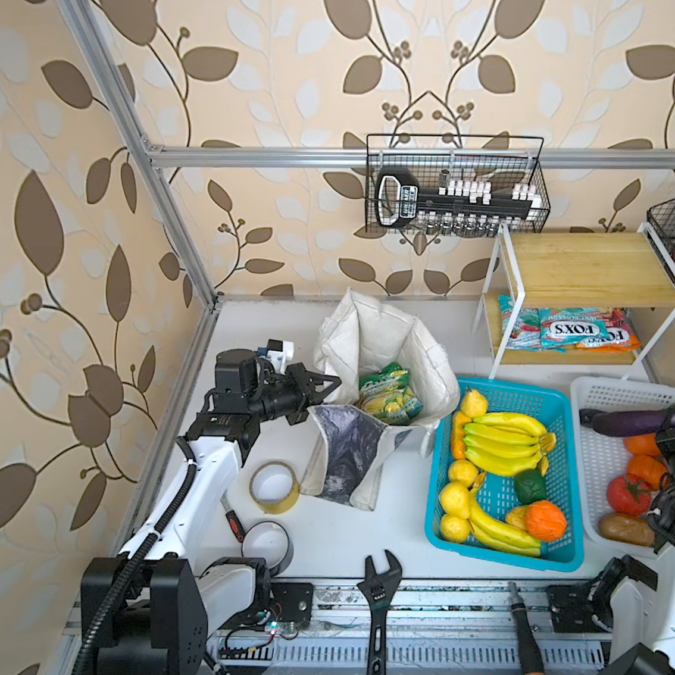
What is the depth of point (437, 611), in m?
0.769
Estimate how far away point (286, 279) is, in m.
1.217
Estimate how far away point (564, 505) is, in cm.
79.2
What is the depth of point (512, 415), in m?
0.935
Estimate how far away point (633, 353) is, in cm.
90.3
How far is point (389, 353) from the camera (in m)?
0.957
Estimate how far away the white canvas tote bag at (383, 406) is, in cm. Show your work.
Actual size ≈ 40.2 cm
Edge pixels: (373, 506), (393, 305)
Apparent size = √((393 − 373)² + (506 − 305)²) = 202 px
Focal length ≈ 440 px
Depth = focal length × actual size ÷ apparent size = 440 × 40.2 ÷ 202 = 87.6 cm
